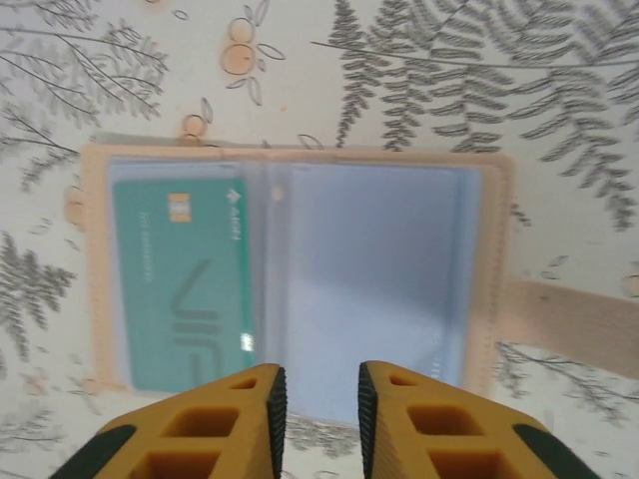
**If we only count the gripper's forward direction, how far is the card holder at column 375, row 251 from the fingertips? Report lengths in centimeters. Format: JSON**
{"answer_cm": 5.4}

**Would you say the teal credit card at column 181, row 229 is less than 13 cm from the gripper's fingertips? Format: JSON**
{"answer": true}

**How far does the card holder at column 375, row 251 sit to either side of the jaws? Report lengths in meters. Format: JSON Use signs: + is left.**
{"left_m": -0.019}

